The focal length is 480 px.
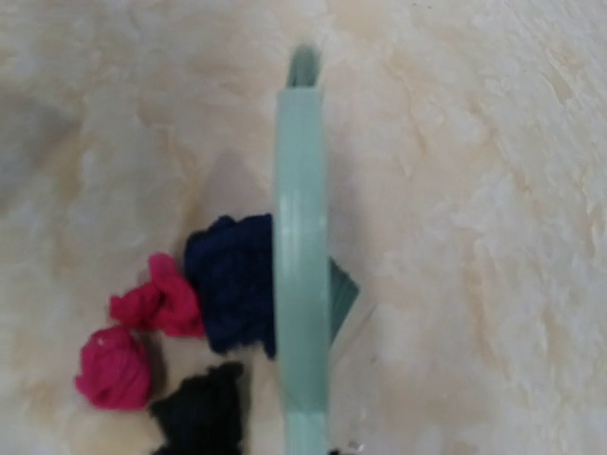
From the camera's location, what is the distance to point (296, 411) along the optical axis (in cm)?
9.0

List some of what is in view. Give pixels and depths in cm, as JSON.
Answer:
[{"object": "pale green brush", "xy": [302, 237], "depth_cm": 8.6}]

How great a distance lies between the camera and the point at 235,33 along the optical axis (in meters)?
0.240

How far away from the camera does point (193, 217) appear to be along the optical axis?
0.197m

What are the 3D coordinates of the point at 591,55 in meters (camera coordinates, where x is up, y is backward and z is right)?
(0.154, -0.380, 0.262)

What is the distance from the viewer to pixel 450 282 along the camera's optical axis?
0.757 feet

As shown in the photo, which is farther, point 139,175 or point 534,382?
point 534,382

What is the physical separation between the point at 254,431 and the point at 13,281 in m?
0.106

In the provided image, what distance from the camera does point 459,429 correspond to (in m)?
0.204

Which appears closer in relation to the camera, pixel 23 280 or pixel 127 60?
pixel 23 280

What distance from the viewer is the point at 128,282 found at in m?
0.178

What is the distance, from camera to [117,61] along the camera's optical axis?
21.0cm

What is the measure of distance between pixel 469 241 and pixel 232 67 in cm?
15.0

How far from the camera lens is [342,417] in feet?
0.616

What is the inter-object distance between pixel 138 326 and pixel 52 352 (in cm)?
3.3

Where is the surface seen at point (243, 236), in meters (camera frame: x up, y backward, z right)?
(-0.003, -0.180, -0.021)

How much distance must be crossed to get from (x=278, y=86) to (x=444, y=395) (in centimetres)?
16.8

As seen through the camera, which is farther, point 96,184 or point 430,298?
point 430,298
